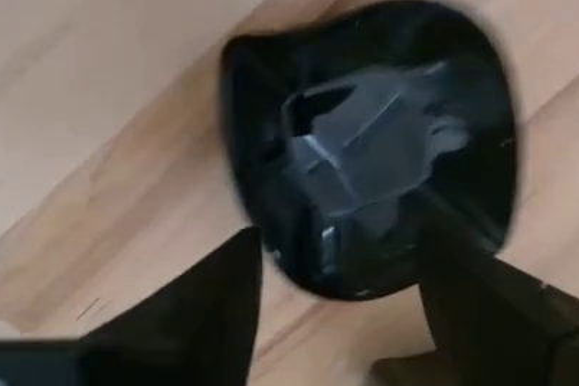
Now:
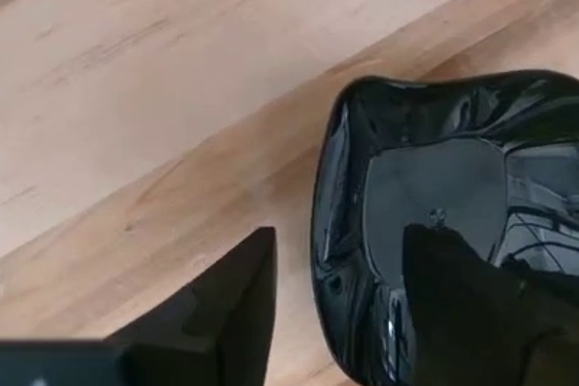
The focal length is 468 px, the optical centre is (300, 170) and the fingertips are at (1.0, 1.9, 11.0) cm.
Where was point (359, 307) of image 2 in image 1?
[296, 225]
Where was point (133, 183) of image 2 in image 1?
[83, 163]
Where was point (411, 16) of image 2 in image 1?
out of view
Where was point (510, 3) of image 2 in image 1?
out of view
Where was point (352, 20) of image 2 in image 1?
out of view
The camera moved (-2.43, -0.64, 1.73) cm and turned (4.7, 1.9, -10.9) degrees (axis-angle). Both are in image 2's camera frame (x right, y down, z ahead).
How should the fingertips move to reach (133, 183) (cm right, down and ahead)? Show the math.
Match in image 1: (83, 163)
Lens distortion: small
With the camera's turn undone = (83, 163) rotated by (-4.7, -1.9, 10.9) degrees = (66, 158)
Parallax in x = 66 - 133 = -67 px
Pixels from centre = 66 - 300 = -234 px
Depth = (focal length × move right - pixels from centre × move ahead) / parallax = (468 × (-2.43) - (-234) × 1.73) / (-67) = (-1137.24 - (-404.82)) / (-67) = -732.42 / (-67) = 10.9 cm
Right of the camera = (x - centre x) × depth / focal length = (133 - 300) × 10.9 / 468 = -3.9 cm
Down from the camera = (y - centre y) × depth / focal length = (183 - 170) × 10.9 / 468 = 0.3 cm
Offset = (right, down, depth) - fingertips = (-3.9, 0.3, 10.9) - (1.0, 1.9, 11.0) = (-4.9, -1.6, -0.1) cm
Between the fingers? maybe
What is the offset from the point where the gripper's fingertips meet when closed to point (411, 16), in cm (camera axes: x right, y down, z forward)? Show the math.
Match in image 1: out of view, so can't triangulate
Depth ≈ 11.2 cm
Right of the camera = (x - centre x) × depth / focal length = (411 - 300) × 11.2 / 468 = 2.7 cm
Down from the camera = (y - centre y) × depth / focal length = (16 - 170) × 11.2 / 468 = -3.7 cm
Offset = (right, down, depth) - fingertips = (2.7, -3.7, 11.2) - (1.0, 1.9, 11.0) = (1.7, -5.6, 0.2) cm
Between the fingers? no
